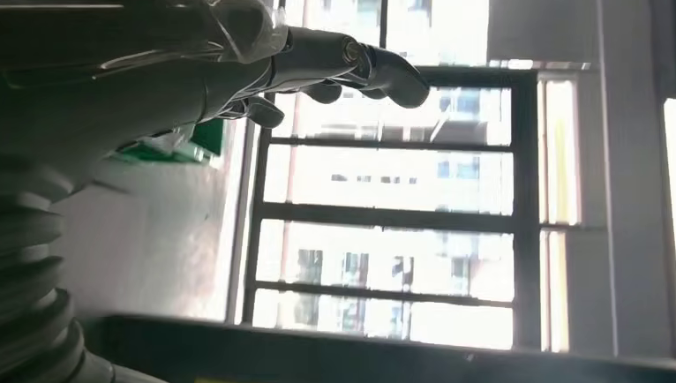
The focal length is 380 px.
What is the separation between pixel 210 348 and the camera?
0.418m

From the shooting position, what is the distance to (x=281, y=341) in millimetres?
414

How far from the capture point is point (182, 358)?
16.38 inches

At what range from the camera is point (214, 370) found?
412mm

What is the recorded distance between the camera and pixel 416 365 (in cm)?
38.6

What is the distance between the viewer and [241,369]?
1.347 ft
